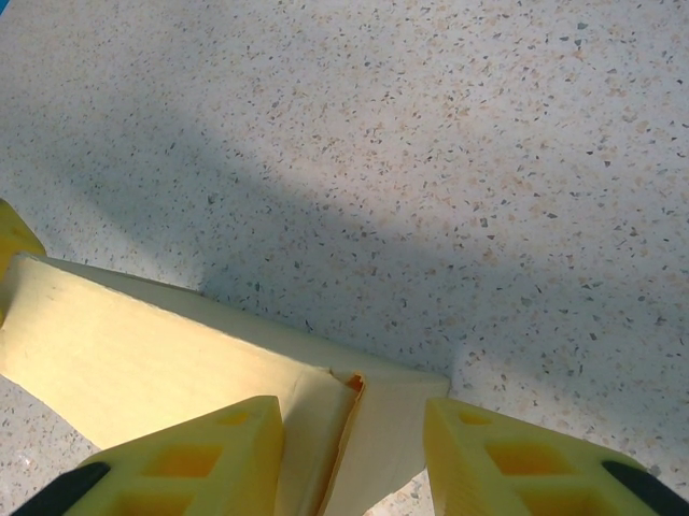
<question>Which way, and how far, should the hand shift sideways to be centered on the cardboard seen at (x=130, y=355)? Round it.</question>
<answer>6 cm to the left</answer>
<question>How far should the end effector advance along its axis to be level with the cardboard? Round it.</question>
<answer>3 cm</answer>
